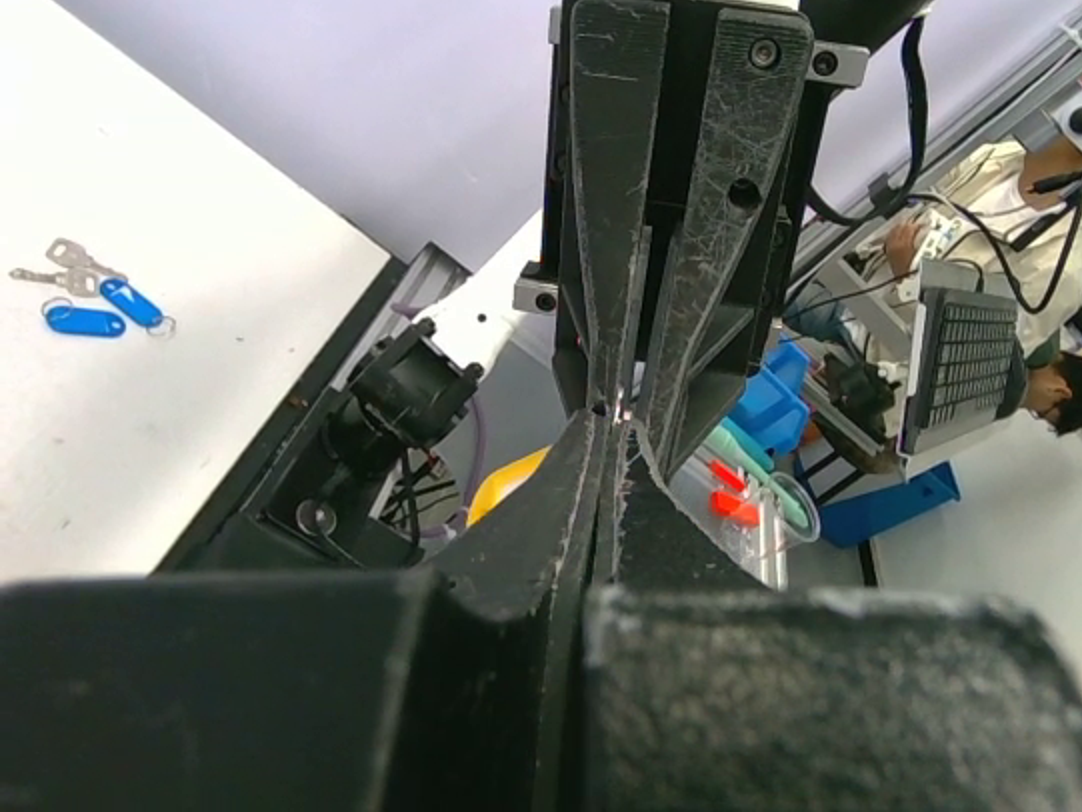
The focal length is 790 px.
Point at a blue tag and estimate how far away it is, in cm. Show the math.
Location: (135, 307)
Endpoints: (103, 280), (158, 325)
Apparent size = sqrt((158 - 103)^2 + (325 - 280)^2) = 71 px
Physical size ≈ 5.1 cm
Distance from the camera = focal length * physical size / apparent size = 790 * 5.1 / 71 = 56.7 cm
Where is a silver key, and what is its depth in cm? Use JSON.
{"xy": [77, 281], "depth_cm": 56.3}
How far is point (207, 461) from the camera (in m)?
0.552
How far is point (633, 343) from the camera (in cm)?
17.3
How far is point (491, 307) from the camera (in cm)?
57.0
